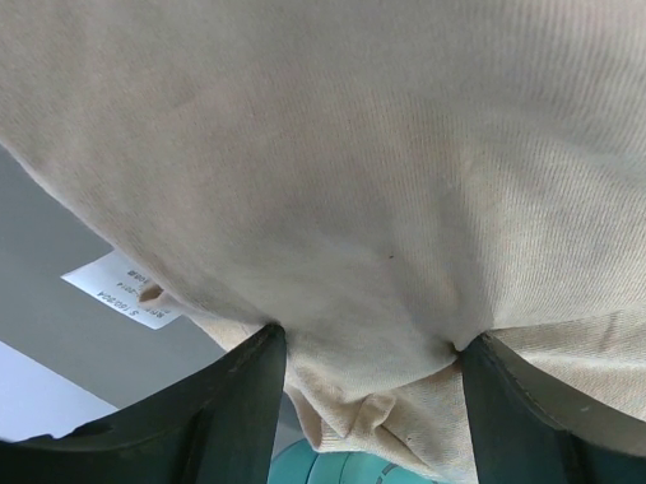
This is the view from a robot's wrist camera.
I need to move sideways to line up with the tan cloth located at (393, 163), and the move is 0.4cm to the right.
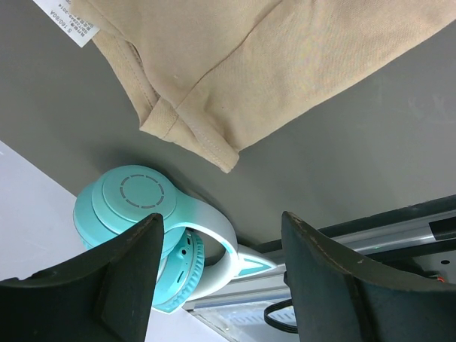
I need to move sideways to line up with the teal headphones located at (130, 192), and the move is 6.7cm to the left.
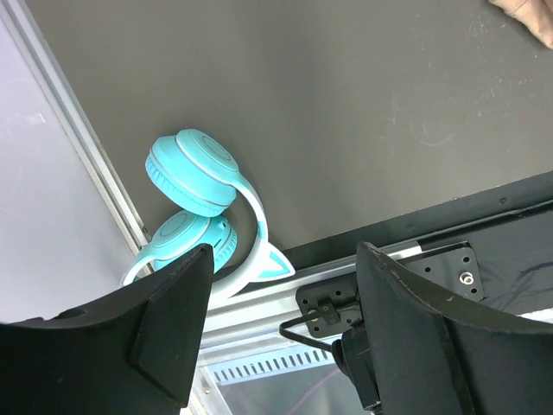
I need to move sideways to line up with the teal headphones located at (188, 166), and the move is 8.0cm to the left.
